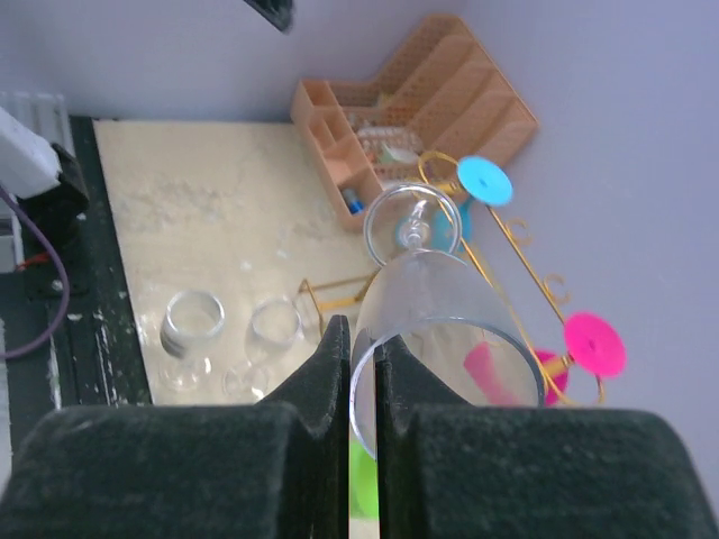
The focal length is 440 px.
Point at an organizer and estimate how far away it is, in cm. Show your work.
Pixel: (440, 96)
Endpoints: (315, 160), (501, 74)
Size in the image = √((501 - 315)² + (160 - 74)²) = 205 px
True size ≈ 40.9 cm
Distance from the camera = focal length × true size / size in the image = 440 × 40.9 / 205 = 87.8 cm
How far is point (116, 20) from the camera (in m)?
0.685
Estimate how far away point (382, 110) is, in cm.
98.1
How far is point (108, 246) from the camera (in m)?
0.666
